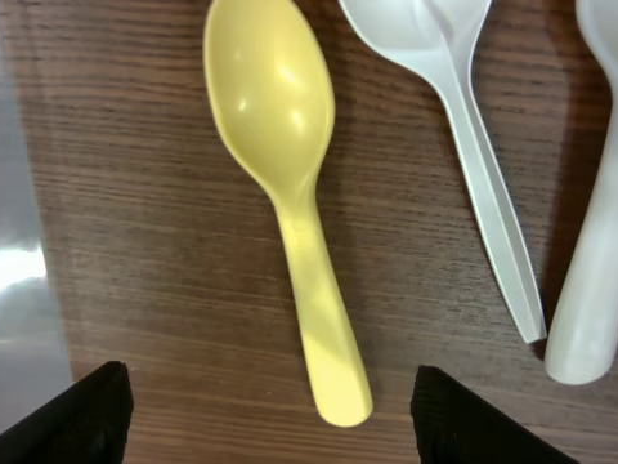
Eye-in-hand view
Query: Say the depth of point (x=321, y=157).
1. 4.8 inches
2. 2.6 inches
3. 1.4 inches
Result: 1
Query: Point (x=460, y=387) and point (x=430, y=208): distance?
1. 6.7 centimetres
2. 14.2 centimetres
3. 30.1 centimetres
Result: 1
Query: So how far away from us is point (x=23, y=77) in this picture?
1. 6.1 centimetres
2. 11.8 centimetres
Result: 2
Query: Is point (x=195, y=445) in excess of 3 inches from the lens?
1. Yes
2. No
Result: 1
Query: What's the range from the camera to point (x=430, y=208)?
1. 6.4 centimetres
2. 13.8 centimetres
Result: 2
